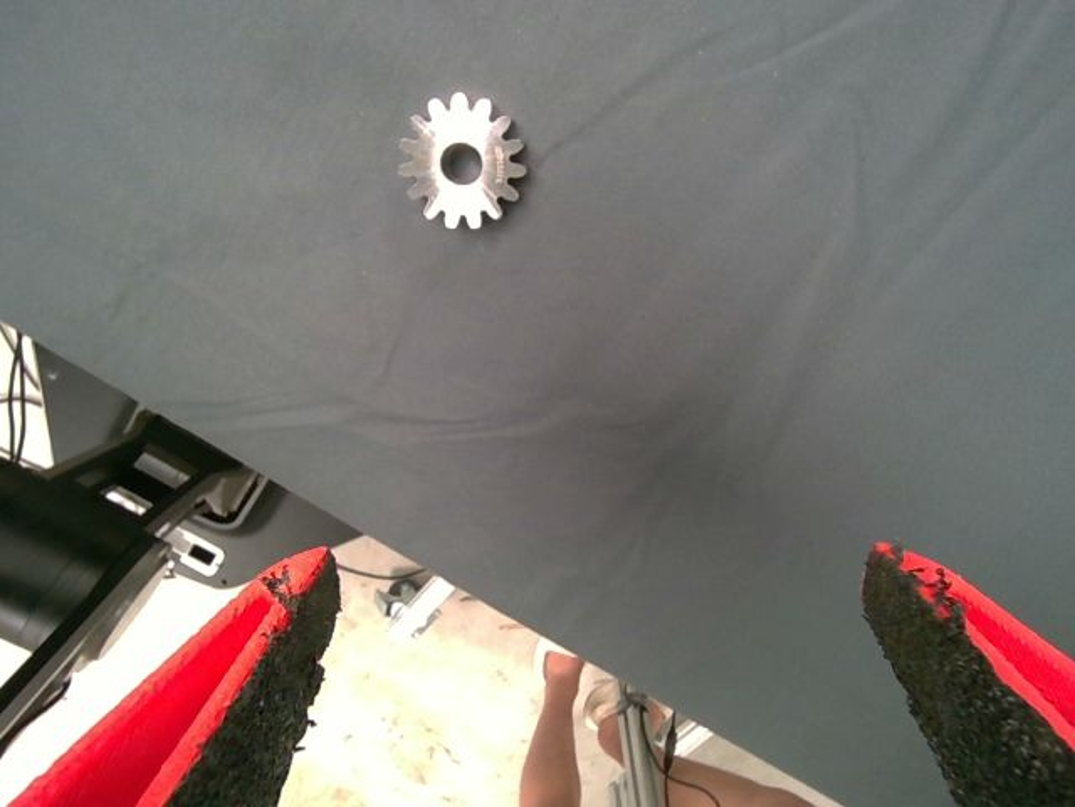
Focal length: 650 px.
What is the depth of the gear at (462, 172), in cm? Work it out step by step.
Actual span: about 4.9 cm
Edge pixels: (462, 93), (462, 217)
Span in pixels = 217 - 93 = 124 px
Depth = focal length * actual span / span in pixels = 650 * 4.9 / 124 = 25.7 cm
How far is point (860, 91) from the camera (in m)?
0.262
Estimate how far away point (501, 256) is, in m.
0.290
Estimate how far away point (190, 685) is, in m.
0.071
